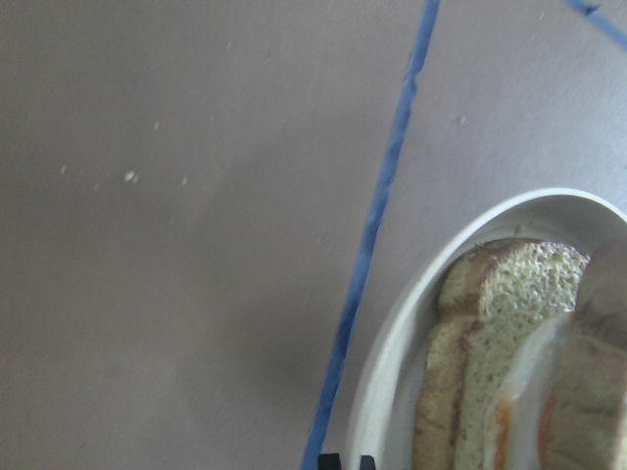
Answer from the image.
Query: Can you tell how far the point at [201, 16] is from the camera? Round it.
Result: Approximately 21 cm
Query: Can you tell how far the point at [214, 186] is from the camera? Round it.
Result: Approximately 21 cm
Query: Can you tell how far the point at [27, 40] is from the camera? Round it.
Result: Approximately 18 cm
